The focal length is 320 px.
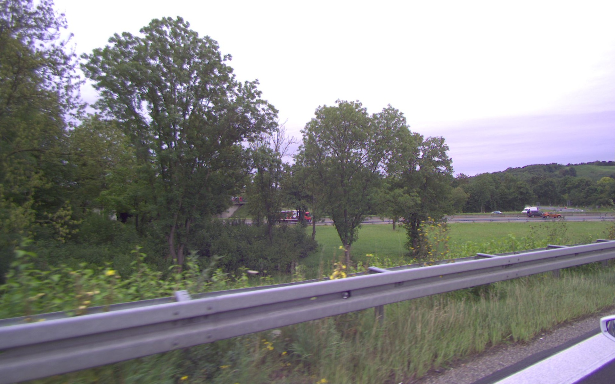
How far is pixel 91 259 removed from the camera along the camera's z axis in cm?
2380

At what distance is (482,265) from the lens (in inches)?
155

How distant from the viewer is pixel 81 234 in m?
29.3

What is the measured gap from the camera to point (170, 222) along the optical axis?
22984 mm

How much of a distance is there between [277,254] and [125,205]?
16335 millimetres

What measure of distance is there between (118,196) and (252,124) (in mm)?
15764

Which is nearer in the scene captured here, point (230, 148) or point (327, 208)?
point (230, 148)

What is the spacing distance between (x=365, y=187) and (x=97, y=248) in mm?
23988

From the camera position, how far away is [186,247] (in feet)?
79.5

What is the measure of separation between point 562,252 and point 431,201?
3353 cm

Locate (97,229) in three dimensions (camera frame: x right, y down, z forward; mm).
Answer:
(-20922, 3313, 31036)

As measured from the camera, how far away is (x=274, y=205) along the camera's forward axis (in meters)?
32.8

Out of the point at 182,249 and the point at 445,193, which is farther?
the point at 445,193

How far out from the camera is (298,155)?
32986mm

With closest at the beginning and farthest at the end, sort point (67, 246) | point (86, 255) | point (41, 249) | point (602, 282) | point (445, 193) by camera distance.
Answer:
point (602, 282), point (41, 249), point (86, 255), point (67, 246), point (445, 193)

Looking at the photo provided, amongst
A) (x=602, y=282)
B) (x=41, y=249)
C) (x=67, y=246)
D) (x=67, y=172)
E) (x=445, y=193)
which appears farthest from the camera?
(x=445, y=193)

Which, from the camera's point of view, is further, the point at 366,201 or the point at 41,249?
the point at 366,201

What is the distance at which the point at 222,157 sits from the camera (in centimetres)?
2352

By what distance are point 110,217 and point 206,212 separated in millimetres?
16688

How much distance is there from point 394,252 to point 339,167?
14686mm

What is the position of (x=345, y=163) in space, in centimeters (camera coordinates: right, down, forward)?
(322, -270, 2861)

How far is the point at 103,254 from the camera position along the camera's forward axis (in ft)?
79.9

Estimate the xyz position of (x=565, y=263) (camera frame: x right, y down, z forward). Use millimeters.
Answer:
(4051, 1056, 4991)
